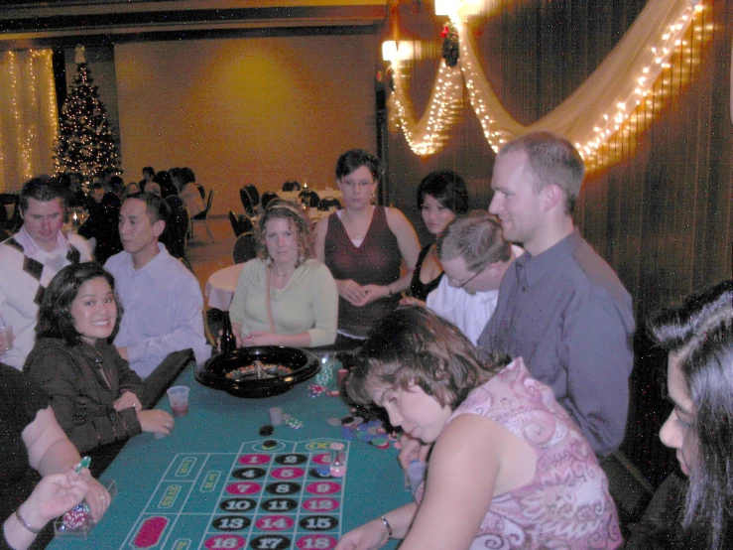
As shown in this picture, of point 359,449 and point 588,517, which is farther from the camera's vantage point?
point 359,449

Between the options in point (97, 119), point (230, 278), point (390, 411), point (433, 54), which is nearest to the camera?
point (390, 411)

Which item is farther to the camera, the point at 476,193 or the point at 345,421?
the point at 476,193

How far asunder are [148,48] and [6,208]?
4.48 m

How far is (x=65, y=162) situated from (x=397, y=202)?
687cm

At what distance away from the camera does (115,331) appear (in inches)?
88.8

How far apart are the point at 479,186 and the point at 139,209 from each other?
2.64 metres

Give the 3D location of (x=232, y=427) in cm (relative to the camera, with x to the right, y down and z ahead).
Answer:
(-42, 48, 192)

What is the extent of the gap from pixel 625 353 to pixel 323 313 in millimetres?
1501

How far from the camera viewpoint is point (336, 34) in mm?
12164

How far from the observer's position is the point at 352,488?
5.13 feet

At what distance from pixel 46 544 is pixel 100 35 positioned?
12.6 metres

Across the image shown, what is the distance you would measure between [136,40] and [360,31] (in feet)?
14.6

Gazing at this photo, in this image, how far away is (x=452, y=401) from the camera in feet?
4.11

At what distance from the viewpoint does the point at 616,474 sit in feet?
9.21

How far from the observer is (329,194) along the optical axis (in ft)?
29.2

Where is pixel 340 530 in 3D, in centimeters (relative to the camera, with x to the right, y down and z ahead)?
(-6, 58, 140)

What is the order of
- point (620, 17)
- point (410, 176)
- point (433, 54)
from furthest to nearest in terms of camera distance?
point (410, 176), point (433, 54), point (620, 17)

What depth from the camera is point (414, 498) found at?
148 centimetres

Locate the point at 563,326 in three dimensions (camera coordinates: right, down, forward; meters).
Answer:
(0.52, 0.13, 1.61)

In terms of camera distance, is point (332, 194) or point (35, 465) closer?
point (35, 465)

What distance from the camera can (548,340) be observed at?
5.44ft

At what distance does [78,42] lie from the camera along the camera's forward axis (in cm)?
1244
